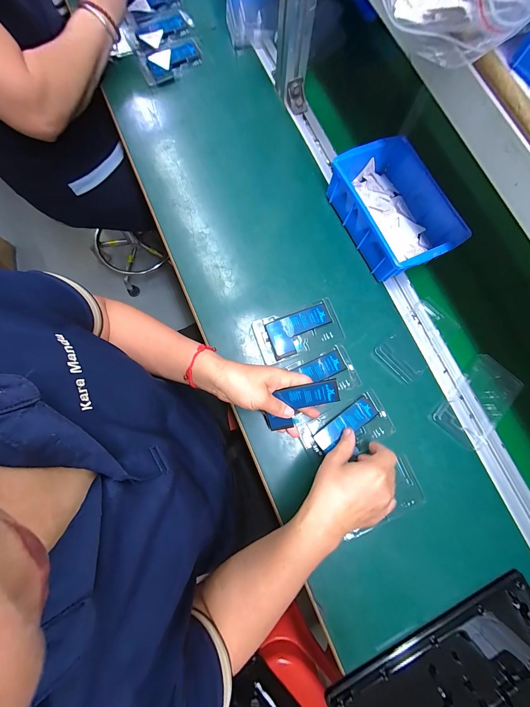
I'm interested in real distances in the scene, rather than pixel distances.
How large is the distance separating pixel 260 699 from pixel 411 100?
1.253 metres

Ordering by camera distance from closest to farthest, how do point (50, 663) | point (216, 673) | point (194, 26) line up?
1. point (50, 663)
2. point (216, 673)
3. point (194, 26)

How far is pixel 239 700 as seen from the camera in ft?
1.521

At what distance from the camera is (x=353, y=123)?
0.651 m

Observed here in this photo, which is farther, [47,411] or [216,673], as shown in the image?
[216,673]

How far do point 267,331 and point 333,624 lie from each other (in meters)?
0.397

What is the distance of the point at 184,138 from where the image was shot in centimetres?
48.7

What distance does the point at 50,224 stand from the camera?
175.9 centimetres

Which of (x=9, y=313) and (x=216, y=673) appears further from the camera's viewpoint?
(x=216, y=673)

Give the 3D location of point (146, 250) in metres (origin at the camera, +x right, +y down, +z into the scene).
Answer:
(-0.491, -0.426, 1.122)

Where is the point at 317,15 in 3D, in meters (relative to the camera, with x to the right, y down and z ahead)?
(0.089, -0.569, 0.458)

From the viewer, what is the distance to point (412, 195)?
449 millimetres

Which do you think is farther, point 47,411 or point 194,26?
point 194,26

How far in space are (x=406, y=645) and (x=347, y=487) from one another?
0.802ft

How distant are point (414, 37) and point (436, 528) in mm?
551

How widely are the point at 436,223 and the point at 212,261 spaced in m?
0.361

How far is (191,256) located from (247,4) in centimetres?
48.7

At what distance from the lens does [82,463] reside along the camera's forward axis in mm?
191

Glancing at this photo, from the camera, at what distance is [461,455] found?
1.274 feet

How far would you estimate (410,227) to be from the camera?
1.442 ft

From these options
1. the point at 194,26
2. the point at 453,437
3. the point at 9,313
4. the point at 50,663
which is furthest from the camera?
the point at 194,26

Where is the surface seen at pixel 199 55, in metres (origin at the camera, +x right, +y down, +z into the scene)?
(-0.122, -0.550, 0.501)

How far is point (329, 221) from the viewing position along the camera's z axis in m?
0.452
